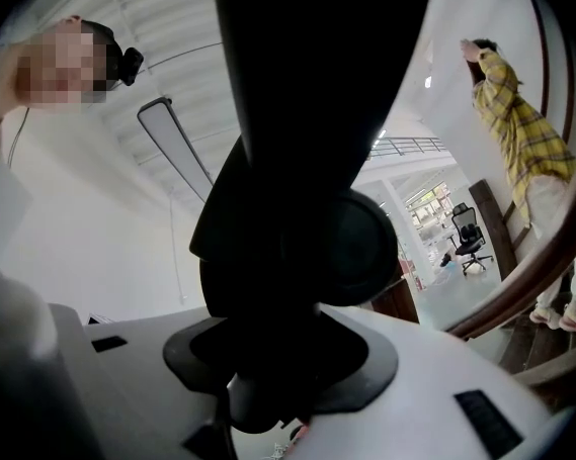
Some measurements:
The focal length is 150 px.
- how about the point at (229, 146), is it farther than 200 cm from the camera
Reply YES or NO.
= NO.
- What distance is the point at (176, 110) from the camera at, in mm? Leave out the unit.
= 843
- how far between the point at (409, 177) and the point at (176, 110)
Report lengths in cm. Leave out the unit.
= 453.6
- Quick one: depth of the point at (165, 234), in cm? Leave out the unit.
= 133.7
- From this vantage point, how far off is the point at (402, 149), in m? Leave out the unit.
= 3.329
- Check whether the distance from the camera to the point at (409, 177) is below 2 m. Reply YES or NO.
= NO.
